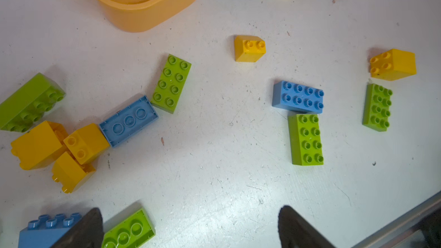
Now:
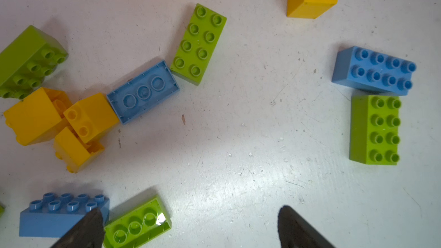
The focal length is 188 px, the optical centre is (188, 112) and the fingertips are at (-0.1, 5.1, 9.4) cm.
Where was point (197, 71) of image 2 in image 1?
[171, 102]
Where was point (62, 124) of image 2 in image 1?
[61, 149]
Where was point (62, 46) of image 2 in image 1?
[60, 87]
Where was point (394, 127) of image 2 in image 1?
[317, 136]
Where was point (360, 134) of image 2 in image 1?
[296, 143]
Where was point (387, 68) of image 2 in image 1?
[306, 94]
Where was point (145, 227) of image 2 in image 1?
[132, 237]
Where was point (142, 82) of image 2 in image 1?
[128, 113]
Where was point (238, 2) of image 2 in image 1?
[200, 52]
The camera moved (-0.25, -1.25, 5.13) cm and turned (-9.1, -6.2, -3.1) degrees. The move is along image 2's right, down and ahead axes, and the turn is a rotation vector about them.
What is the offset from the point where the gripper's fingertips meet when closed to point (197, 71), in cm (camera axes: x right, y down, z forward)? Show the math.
Same point in image 1: (171, 102)
Lens distortion: small
With the camera's turn undone = (171, 102) rotated by (9.1, 6.2, 3.1) degrees = (193, 71)
Parallax in x = 193 − 197 = -4 px, too small to triangulate
Depth by eye ≈ 17.8 cm
Right of the camera ≈ 0.9 cm
Down from the camera ≈ -3.7 cm
Offset = (right, down, depth) − fingertips = (0.9, -3.7, 17.8) − (-0.1, 5.1, 9.4) = (1.0, -8.8, 8.4) cm
Between the fingers? no
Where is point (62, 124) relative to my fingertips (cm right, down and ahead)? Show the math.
Same point in image 1: (61, 149)
Lens distortion: small
With the camera's turn undone = (61, 149) rotated by (9.1, 6.2, 3.1) degrees = (89, 111)
Parallax in x = 89 − 62 = 27 px
Pixels from centre = 89 − 188 = -99 px
Depth = (focal length × move right − pixels from centre × move ahead) ÷ parallax = (188 × (-0.25) − (-99) × 5.13) ÷ 27 = (-47 − (-507.87)) ÷ 27 = 460.87 ÷ 27 = 17.1 cm
Right of the camera ≈ -11.5 cm
Down from the camera ≈ 0.9 cm
Offset = (right, down, depth) − fingertips = (-11.5, 0.9, 17.1) − (-0.1, 5.1, 9.4) = (-11.4, -4.2, 7.7) cm
Between the fingers? no
